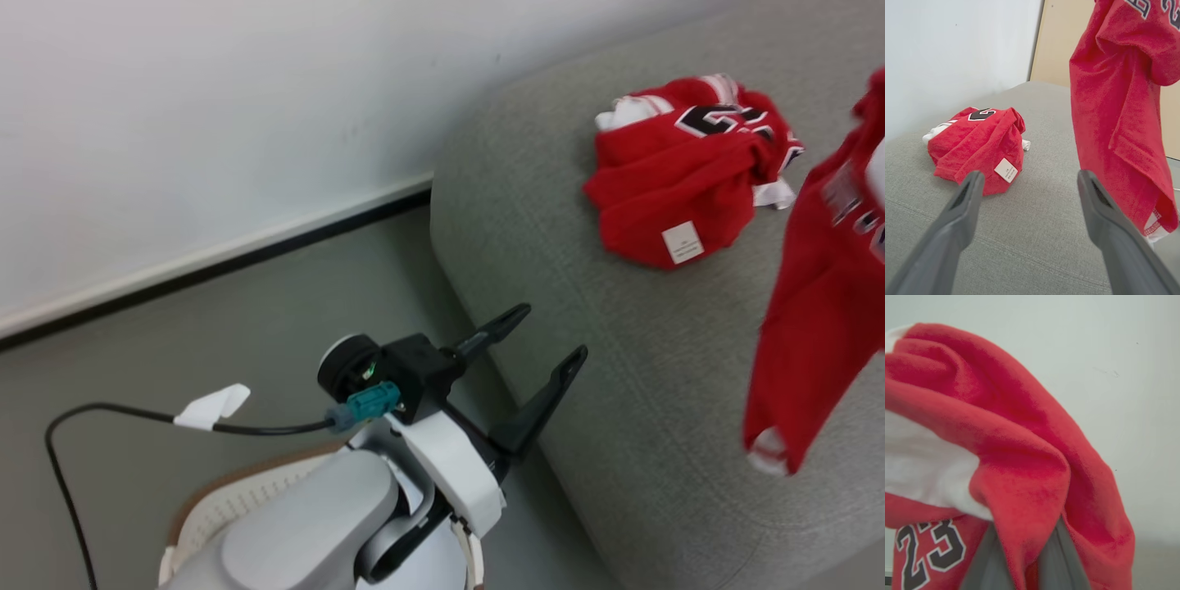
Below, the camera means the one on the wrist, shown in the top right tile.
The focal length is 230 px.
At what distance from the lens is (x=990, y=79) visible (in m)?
1.035

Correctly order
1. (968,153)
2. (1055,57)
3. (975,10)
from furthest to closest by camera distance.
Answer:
(1055,57), (975,10), (968,153)

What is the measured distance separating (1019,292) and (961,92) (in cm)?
73.4

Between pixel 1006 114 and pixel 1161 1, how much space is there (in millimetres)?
236

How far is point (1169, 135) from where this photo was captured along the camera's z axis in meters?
1.420

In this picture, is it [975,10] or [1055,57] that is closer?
[975,10]

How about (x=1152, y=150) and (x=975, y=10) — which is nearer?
(x=1152, y=150)

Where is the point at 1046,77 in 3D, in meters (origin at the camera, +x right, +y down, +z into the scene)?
(0.086, -0.427, 1.419)

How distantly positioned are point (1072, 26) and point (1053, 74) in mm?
269

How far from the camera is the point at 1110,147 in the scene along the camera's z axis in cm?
21.6

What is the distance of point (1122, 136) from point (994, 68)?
928 mm

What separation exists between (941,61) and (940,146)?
1.508 ft

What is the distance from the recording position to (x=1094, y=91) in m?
0.226

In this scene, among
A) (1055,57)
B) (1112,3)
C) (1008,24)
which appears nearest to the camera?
(1112,3)

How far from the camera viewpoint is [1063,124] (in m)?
0.624

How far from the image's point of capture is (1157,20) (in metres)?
0.180

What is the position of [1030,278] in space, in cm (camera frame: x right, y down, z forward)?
(-0.3, 16.8, 28.9)

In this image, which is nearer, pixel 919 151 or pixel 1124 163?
pixel 1124 163

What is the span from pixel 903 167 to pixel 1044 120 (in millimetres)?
369

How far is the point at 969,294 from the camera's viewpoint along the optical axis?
0.303 m

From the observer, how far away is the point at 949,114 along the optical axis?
2.694 feet

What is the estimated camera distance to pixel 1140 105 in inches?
8.12

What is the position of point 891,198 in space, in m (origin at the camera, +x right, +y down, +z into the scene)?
(-0.213, 0.077, 0.336)
